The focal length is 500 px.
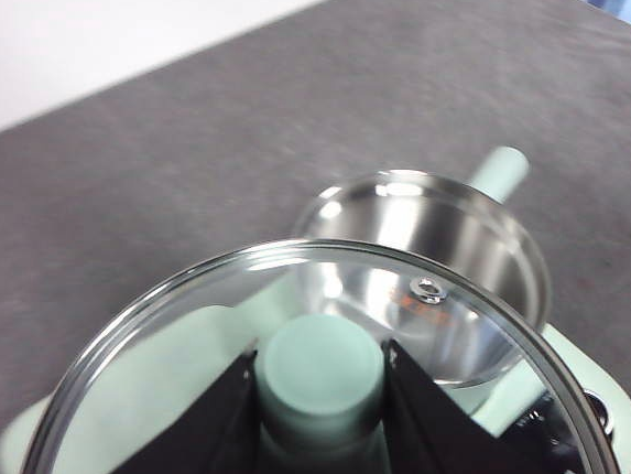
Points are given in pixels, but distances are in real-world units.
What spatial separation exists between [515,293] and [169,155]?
395 mm

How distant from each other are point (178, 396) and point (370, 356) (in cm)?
7.7

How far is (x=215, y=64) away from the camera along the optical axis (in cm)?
65.6

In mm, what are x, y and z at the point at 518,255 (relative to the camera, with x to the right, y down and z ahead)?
(129, 12, 319)

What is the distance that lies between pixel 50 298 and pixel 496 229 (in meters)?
0.37

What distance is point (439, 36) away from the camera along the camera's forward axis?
71.4cm

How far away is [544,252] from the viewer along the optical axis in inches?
19.32

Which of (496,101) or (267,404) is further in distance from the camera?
(496,101)

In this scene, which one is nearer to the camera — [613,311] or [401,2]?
[613,311]

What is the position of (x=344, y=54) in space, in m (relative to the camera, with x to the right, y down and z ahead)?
(0.039, -0.247, 0.681)

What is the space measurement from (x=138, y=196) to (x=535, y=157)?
44.0 centimetres

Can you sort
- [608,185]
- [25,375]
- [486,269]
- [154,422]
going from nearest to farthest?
[154,422], [486,269], [25,375], [608,185]

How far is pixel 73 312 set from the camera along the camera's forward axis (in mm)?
433

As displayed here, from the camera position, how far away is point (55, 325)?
0.43 metres

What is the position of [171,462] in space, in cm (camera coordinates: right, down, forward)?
(-2.2, 3.4, 7.5)

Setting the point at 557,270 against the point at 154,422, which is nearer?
the point at 154,422

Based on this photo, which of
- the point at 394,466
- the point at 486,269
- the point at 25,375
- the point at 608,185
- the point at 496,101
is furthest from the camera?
the point at 496,101

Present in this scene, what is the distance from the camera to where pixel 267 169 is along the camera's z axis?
54.7 centimetres

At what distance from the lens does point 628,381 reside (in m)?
0.41

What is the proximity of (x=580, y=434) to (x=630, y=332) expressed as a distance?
36.4cm

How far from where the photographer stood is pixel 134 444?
5.88 inches

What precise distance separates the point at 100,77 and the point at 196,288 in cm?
52.3

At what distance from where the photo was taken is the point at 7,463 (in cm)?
28.2
